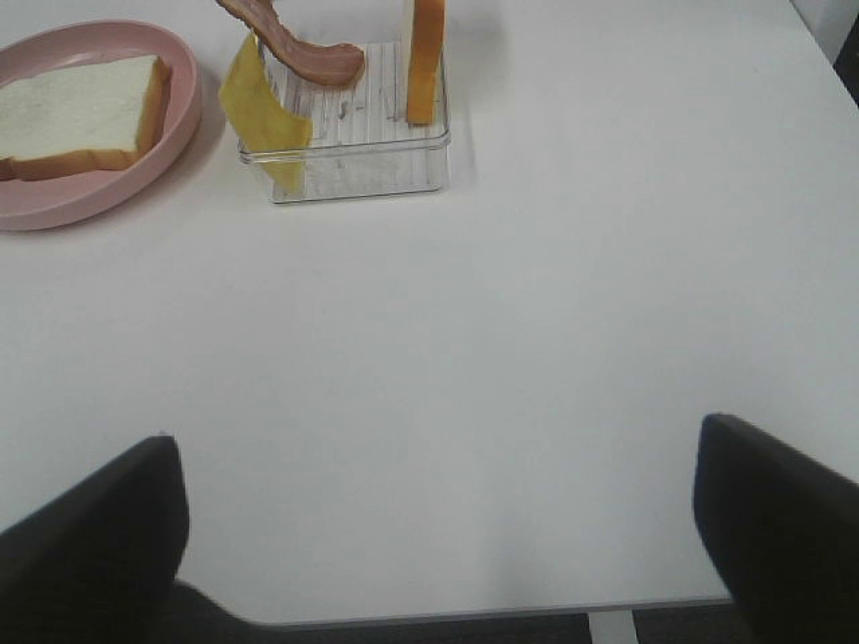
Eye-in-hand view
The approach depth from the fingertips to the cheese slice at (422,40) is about 360 mm.
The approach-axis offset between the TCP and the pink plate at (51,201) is 357 mm.
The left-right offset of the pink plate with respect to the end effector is 249 mm left.
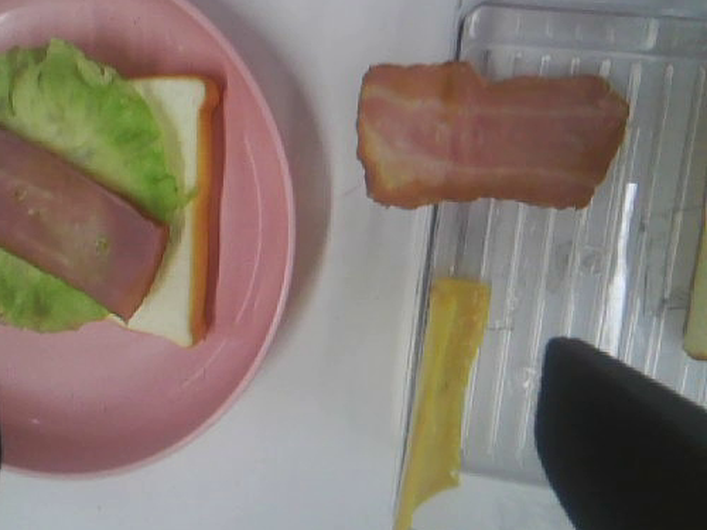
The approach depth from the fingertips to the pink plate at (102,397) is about 167 mm.
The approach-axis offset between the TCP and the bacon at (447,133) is 119 mm.
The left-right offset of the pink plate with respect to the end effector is 64 mm left.
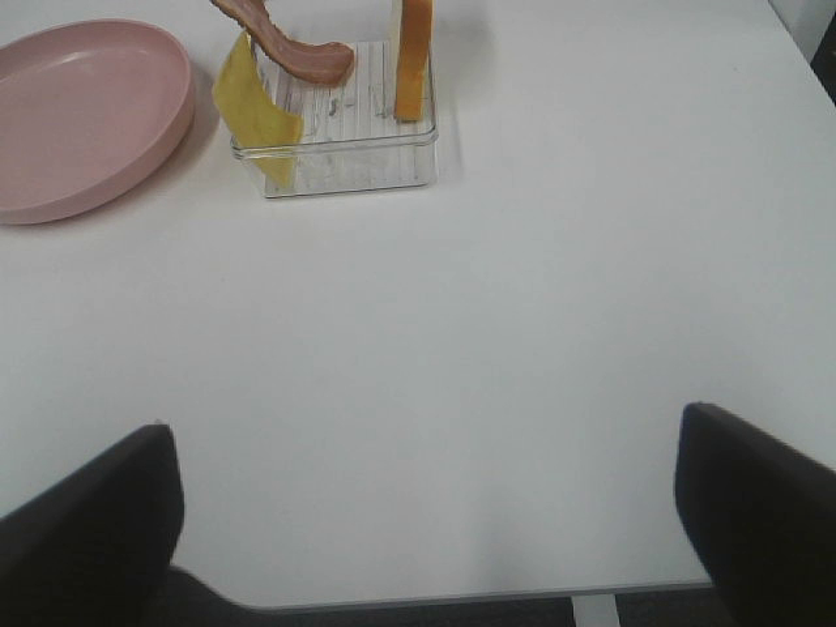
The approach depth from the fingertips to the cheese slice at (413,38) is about 358 mm.
